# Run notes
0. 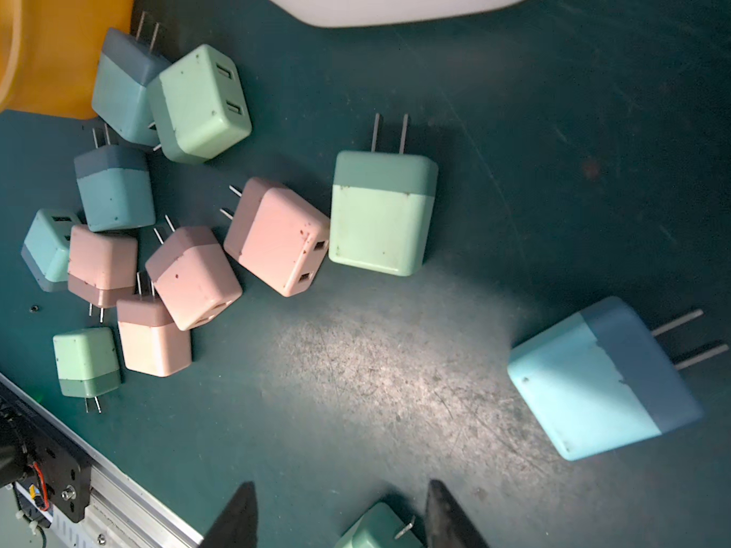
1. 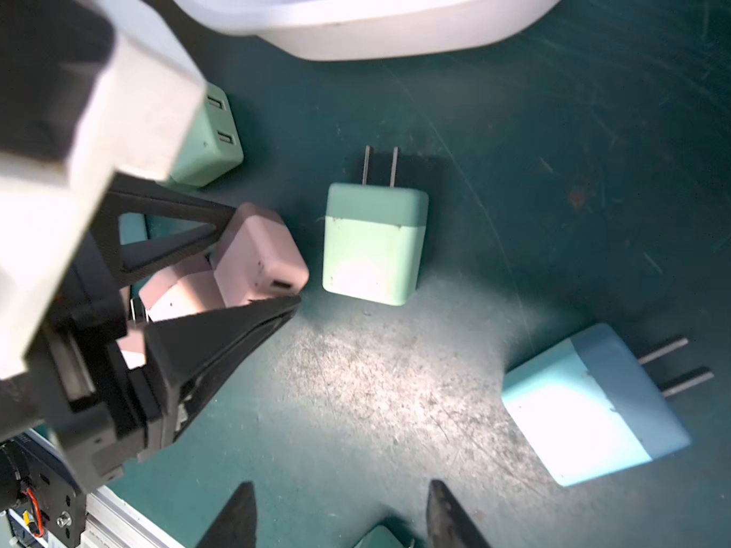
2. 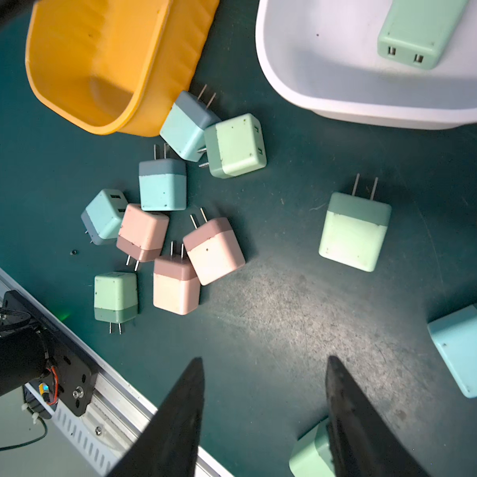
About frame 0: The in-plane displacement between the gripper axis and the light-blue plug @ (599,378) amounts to 8.7 cm right and 1.1 cm up.
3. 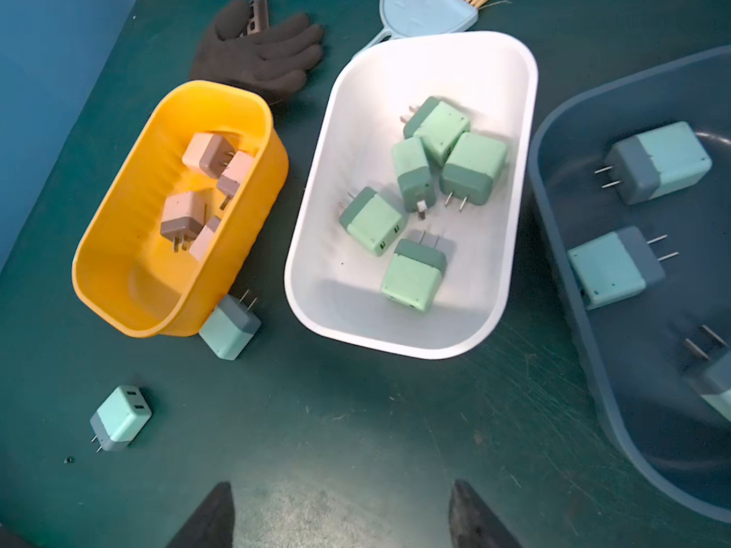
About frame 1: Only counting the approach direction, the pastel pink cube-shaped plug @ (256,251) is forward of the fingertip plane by 10.4 cm.
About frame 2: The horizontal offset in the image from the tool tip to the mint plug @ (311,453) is 3.5 cm right.
